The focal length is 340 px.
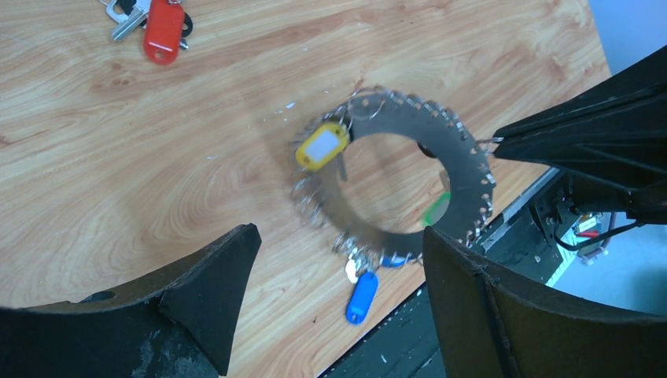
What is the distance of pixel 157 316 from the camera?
0.070 metres

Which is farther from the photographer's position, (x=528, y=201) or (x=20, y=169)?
(x=528, y=201)

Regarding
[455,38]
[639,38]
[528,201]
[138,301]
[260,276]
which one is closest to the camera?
[138,301]

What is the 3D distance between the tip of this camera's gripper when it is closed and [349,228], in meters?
0.155

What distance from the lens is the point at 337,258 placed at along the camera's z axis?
30.1 centimetres

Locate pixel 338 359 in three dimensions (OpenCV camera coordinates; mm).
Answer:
(-1, 146, 296)

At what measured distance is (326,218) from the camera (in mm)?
297

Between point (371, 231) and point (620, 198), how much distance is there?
340 mm

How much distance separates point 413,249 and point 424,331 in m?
0.115

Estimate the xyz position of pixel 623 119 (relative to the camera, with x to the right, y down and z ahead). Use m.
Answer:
(0.128, -0.033, 0.151)

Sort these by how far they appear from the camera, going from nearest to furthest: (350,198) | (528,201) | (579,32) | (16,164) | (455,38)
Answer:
(16,164), (350,198), (455,38), (528,201), (579,32)

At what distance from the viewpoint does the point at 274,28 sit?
11.26 inches

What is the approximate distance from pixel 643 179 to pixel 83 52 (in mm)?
343

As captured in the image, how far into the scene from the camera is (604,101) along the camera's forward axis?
158 mm

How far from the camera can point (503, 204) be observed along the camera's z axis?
1.366 feet

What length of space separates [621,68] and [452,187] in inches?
25.46

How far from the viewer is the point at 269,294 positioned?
0.269 meters

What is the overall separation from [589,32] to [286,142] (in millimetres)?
577

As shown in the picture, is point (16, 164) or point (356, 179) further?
point (356, 179)

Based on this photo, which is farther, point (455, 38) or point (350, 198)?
point (455, 38)

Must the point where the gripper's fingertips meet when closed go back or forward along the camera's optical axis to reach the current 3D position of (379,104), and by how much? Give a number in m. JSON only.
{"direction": "forward", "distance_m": 0.065}

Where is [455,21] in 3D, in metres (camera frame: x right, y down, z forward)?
(0.135, -0.200, 0.396)

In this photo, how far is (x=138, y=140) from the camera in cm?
23.2

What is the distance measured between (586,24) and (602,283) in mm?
416

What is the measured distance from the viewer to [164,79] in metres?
0.243

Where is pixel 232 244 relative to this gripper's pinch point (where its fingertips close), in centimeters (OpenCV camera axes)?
(-3.6, 0.1, -3.2)

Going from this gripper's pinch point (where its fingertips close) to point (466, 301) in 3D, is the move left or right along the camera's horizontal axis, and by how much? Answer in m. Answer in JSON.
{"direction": "right", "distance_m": 0.037}
